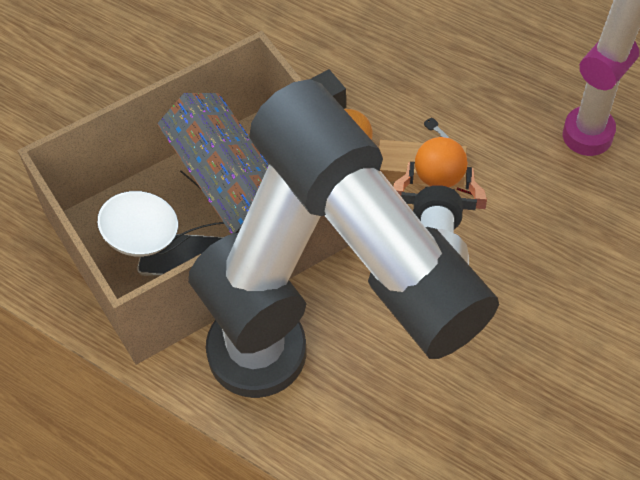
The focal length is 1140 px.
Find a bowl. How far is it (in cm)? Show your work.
Pixel: (137, 223)
Edges: (98, 224), (177, 224)
Apparent span = 177 - 98 = 79 px
Physical span ~ 11.1 cm
Depth = focal length * physical span / apparent span = 1140 * 11.1 / 79 = 160.2 cm
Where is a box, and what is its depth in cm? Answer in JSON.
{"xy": [216, 153], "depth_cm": 154.4}
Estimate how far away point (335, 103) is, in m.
1.294
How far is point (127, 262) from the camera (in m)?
1.694
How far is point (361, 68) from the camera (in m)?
1.878
